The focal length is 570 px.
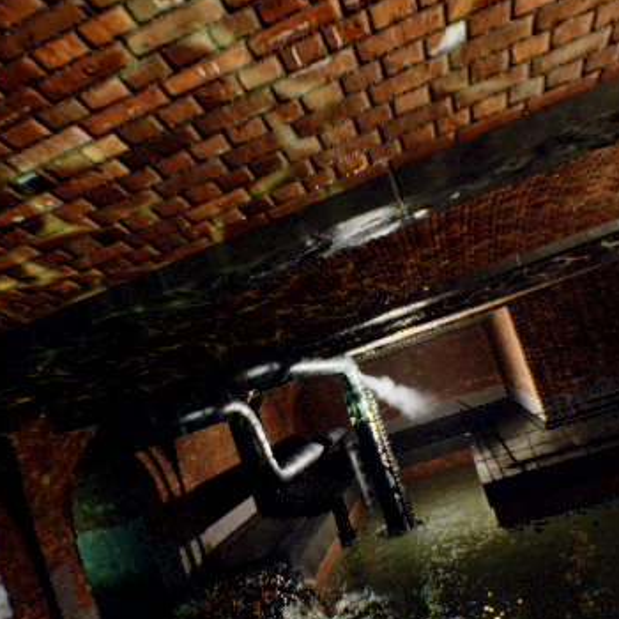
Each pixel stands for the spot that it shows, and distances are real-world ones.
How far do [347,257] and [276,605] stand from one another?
879 centimetres

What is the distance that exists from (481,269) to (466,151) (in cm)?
502

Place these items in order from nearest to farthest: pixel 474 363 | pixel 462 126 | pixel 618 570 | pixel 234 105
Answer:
pixel 234 105
pixel 462 126
pixel 618 570
pixel 474 363

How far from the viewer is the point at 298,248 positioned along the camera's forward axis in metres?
2.97

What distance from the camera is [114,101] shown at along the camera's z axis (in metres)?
1.96

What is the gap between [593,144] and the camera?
2926mm

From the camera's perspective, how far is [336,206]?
2804 mm

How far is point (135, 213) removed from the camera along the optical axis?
253cm

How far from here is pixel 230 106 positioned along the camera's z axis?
2.12m

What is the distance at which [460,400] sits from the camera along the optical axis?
26.4 m

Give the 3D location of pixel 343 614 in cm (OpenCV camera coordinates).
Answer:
(97, 849, 1479)

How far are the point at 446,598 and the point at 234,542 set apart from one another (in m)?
9.55

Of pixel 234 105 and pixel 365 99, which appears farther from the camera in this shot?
pixel 365 99

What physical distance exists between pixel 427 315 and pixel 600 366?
7.00 metres

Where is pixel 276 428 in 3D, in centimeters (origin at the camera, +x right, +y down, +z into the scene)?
(-128, 487, 2231)

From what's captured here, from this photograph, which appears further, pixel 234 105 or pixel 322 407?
pixel 322 407

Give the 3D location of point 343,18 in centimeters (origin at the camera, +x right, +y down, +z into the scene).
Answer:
(11, -91, 191)

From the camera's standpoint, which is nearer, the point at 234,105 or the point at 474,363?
the point at 234,105

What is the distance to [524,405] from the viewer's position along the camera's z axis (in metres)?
20.4

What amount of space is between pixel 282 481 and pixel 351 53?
12.2 m

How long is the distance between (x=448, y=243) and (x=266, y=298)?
2.13 metres

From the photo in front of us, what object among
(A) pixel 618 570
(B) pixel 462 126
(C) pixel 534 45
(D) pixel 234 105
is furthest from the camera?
(A) pixel 618 570

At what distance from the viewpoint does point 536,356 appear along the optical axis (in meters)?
16.5
